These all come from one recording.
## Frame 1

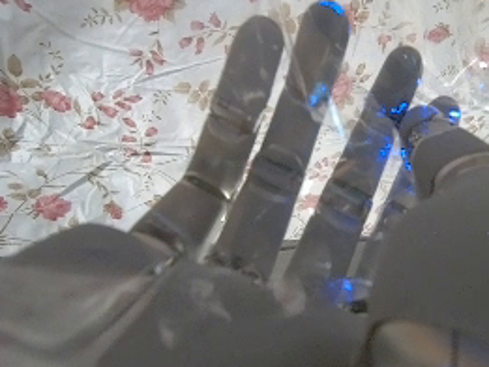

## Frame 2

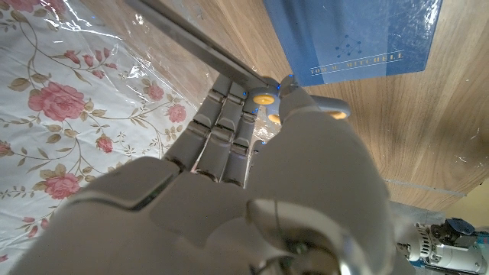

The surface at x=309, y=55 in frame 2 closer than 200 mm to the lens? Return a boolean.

False

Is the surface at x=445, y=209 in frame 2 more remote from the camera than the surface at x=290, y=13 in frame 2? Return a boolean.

True

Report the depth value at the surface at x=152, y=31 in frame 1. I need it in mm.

Roughly 631 mm

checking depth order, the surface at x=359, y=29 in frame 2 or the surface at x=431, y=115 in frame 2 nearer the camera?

The surface at x=359, y=29 in frame 2

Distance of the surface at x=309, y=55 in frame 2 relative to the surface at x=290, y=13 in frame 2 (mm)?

Roughly 61 mm

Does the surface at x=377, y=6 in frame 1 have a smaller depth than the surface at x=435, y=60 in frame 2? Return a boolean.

False

